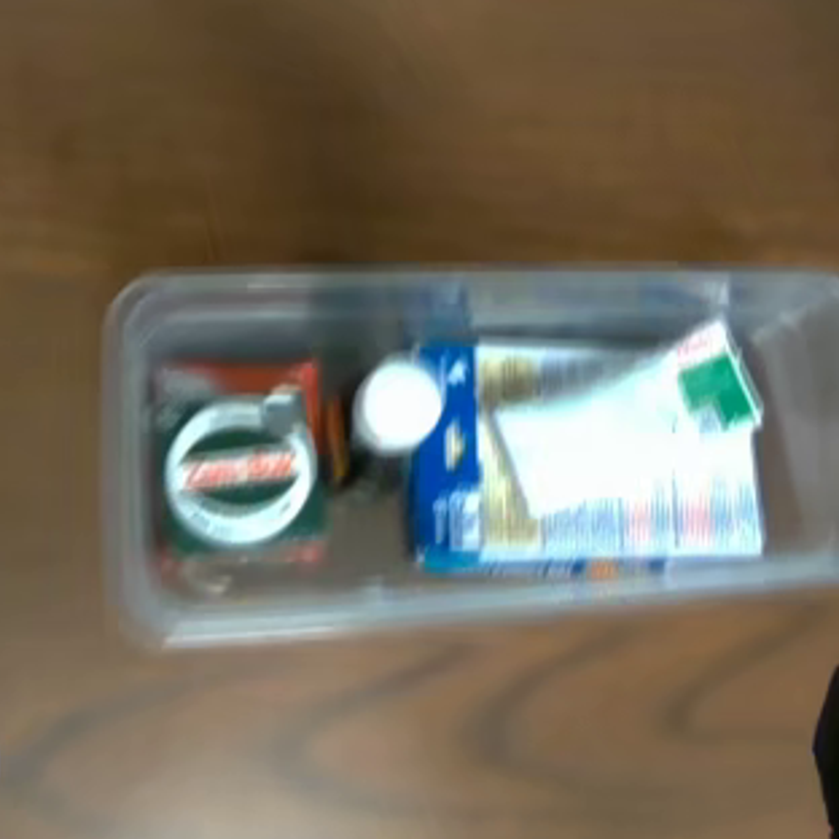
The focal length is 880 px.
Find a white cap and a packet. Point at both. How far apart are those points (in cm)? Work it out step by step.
White cap: pixel (396, 407), depth ~ 32.7 cm
Packet: pixel (606, 466), depth ~ 38.5 cm
Difference in the image plane ~ 9.7 cm
Depth difference = 38.5 - 32.7 = 5.8 cm
Straight-line distance = sqrt(difference in the image plane**2 + depth difference**2) = sqrt(9.7**2 + 5.8**2) = 11.3 cm
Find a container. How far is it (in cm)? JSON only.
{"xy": [834, 321], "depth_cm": 39.0}
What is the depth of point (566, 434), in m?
0.382
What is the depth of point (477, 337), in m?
0.414
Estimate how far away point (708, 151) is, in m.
0.498
